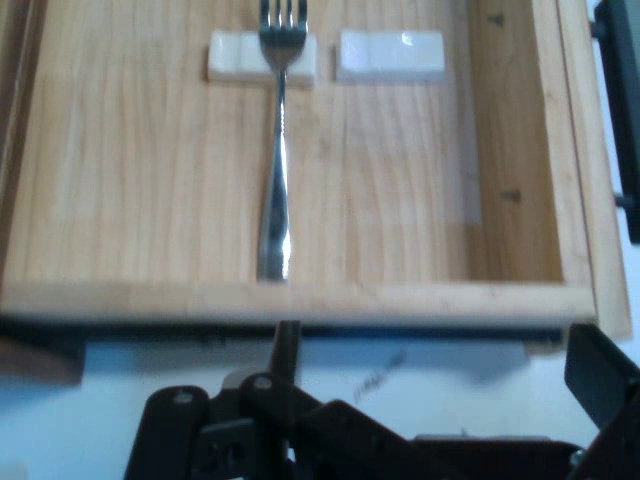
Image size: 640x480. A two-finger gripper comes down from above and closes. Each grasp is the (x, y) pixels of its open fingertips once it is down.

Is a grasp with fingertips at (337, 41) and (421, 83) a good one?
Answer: No

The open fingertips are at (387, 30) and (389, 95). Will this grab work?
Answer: Yes

